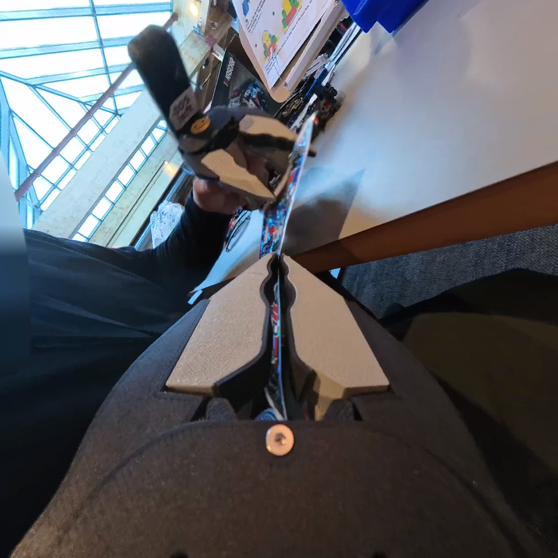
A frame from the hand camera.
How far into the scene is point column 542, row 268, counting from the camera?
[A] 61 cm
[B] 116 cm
A
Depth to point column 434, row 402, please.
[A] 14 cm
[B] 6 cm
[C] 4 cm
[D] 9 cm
B
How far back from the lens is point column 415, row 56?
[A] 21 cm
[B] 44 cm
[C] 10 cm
A
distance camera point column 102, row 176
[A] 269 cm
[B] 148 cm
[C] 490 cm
C
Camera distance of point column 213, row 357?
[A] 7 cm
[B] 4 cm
A
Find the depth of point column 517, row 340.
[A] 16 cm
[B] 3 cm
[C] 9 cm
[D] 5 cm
A
